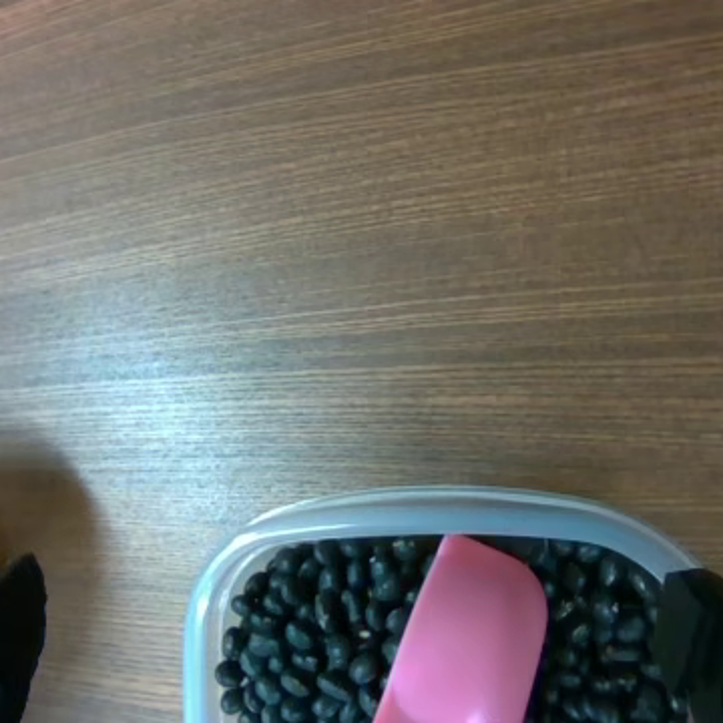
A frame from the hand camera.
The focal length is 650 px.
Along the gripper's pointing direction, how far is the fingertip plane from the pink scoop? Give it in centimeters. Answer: around 4.7 cm
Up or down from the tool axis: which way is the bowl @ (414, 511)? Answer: down
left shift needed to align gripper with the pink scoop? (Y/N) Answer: N
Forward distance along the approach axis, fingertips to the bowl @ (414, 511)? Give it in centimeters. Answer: around 8.1 cm
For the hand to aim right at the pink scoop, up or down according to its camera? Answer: down
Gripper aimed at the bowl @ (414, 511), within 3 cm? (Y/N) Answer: N
